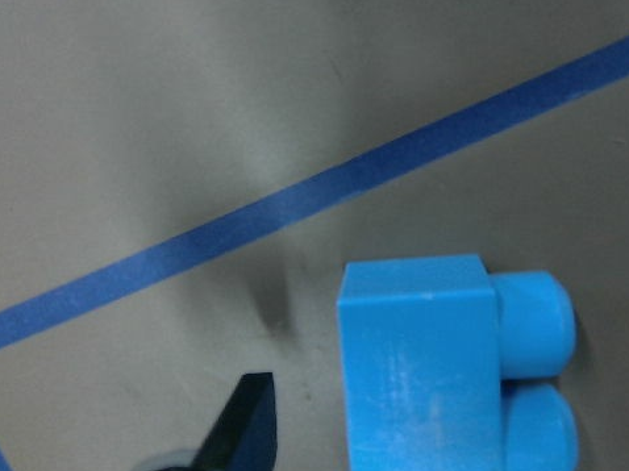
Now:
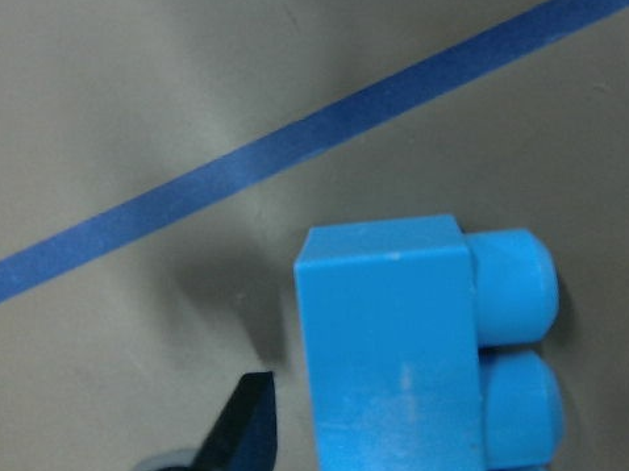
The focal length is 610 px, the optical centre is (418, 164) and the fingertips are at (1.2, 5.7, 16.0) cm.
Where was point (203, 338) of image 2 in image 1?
[244, 361]
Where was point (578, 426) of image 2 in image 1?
[591, 455]
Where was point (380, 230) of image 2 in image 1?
[412, 269]
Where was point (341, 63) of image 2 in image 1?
[380, 114]
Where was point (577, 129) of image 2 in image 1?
[596, 179]
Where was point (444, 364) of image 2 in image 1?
[469, 395]
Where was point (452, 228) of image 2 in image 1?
[478, 269]
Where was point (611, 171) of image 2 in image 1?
[626, 218]
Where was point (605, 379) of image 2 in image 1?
[618, 412]
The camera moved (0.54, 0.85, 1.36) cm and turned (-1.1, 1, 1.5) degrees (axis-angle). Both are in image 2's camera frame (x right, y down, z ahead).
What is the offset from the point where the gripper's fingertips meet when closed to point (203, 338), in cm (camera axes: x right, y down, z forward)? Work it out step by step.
Same point in image 1: (244, 361)
Lens distortion: small
With the camera's turn undone = (244, 361) rotated by (1.1, -1, -1.5) degrees = (239, 354)
Shift in x = 239 - 203 = 36 px
Pixels from centre = 239 - 418 = -179 px
Depth = (focal length × move right - pixels from centre × move ahead) / shift = (610 × 0.54 - (-179) × 1.36) / 36 = (329.4 - (-243.44)) / 36 = 572.84 / 36 = 15.9 cm
Right of the camera = (x - centre x) × depth / focal length = (203 - 418) × 15.9 / 610 = -5.6 cm
Down from the camera = (y - centre y) × depth / focal length = (338 - 164) × 15.9 / 610 = 4.5 cm
Offset = (right, down, depth) - fingertips = (-5.6, 4.5, 15.9) - (1.2, 5.7, 16.0) = (-6.8, -1.2, -0.1) cm
Would the fingertips close on that exact spot? no
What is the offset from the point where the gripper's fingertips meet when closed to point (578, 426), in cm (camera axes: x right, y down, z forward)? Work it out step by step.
Same point in image 1: (591, 455)
Lens distortion: small
With the camera's turn undone = (591, 455) rotated by (1.1, -1, -1.5) degrees = (585, 435)
Shift in y = 435 - 426 = 9 px, too small to triangulate
Estimated depth ≈ 17.1 cm
Right of the camera = (x - centre x) × depth / focal length = (578 - 418) × 17.1 / 610 = 4.5 cm
Down from the camera = (y - centre y) × depth / focal length = (426 - 164) × 17.1 / 610 = 7.3 cm
Offset = (right, down, depth) - fingertips = (4.5, 7.3, 17.1) - (1.2, 5.7, 16.0) = (3.3, 1.6, 1.1) cm
Would the fingertips close on that exact spot? no
